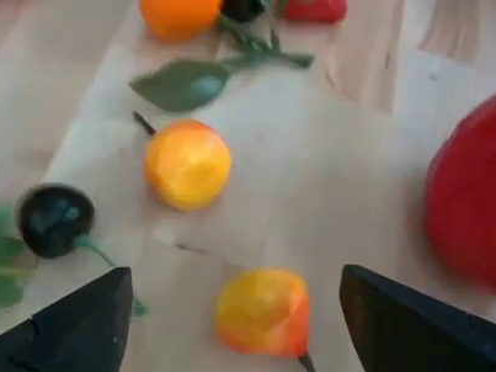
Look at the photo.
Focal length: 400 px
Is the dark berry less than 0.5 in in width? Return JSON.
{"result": false}

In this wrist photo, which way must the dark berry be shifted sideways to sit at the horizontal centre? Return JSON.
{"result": "right"}

